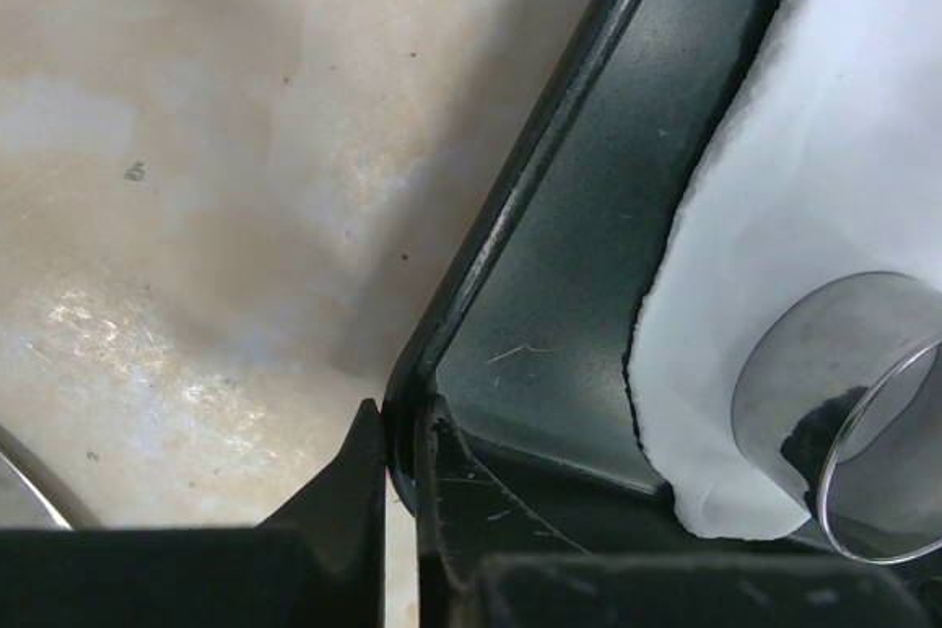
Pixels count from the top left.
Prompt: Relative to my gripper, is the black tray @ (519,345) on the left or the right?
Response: Right

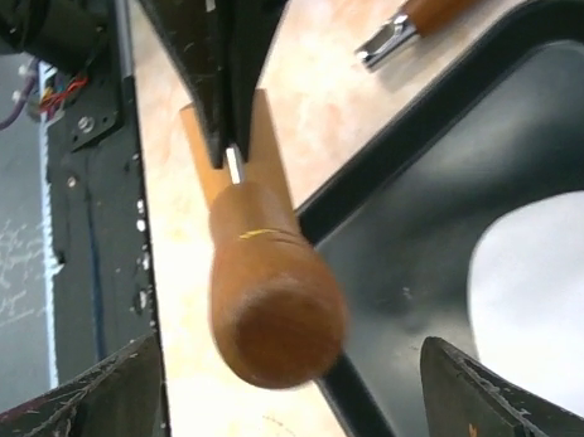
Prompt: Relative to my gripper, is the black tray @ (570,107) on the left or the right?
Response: Right

